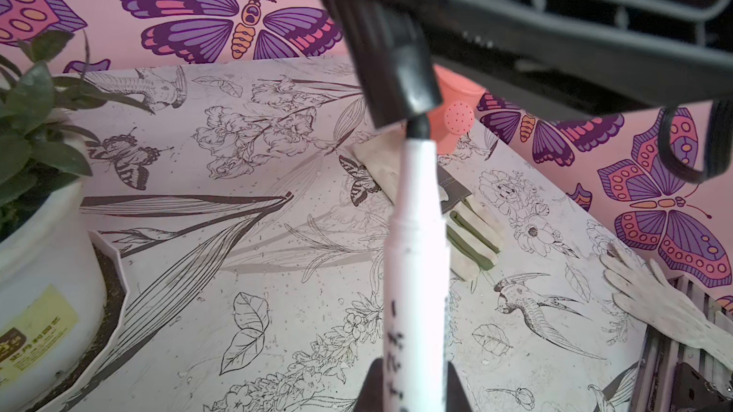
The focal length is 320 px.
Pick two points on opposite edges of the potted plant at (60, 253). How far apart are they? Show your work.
Real span ≈ 20.6 cm
Endpoints: (60, 31), (60, 379)
Span in the image = 379 - 31 = 348 px
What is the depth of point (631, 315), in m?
0.47
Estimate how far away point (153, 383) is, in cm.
23.6
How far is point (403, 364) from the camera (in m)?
0.06
